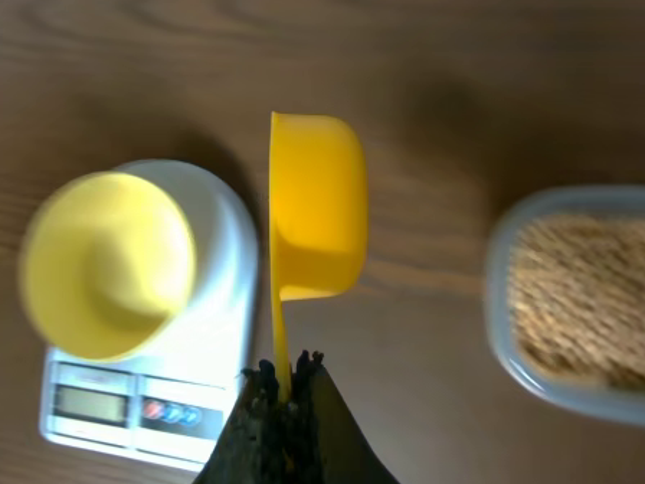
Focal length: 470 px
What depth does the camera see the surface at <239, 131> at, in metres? 0.376 metres.
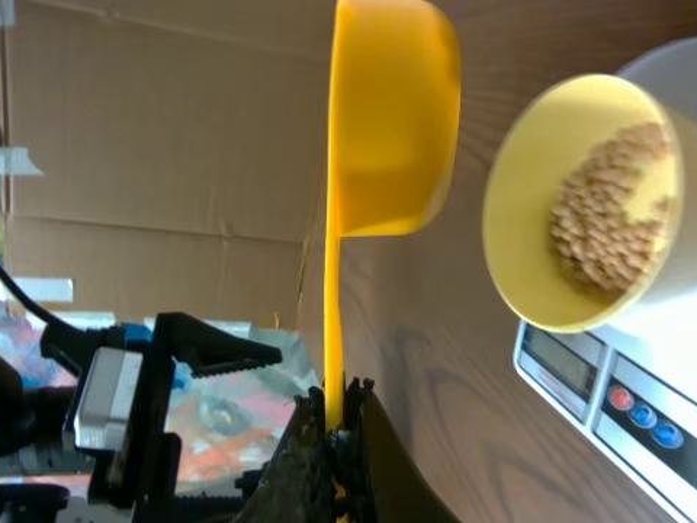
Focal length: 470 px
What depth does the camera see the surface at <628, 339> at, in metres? 0.257 metres.
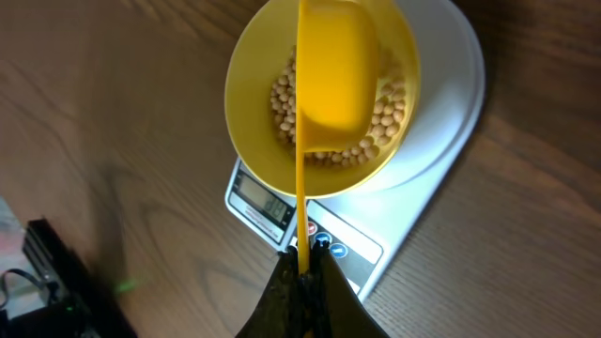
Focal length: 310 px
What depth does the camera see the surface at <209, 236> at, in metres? 0.321 metres.
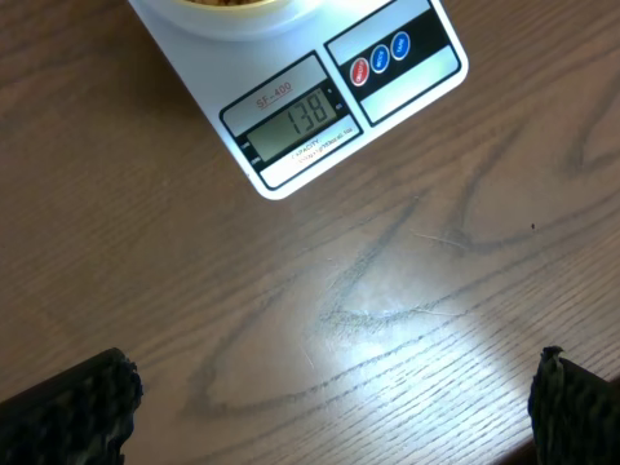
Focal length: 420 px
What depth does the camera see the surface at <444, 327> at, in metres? 0.282 metres.
